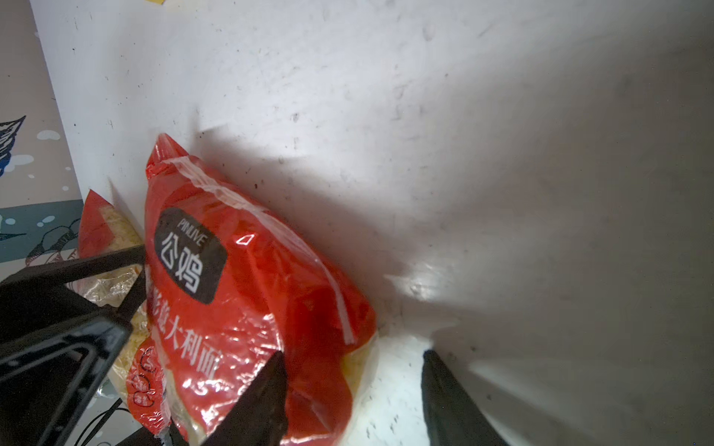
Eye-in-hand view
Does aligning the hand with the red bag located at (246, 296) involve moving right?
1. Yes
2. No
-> 2
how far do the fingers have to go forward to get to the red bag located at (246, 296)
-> 0.011 m
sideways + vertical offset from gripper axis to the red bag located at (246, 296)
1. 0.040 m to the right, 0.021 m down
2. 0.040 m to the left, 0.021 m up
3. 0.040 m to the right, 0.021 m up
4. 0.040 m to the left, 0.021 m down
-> 2
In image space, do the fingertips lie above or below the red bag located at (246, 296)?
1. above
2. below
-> 2
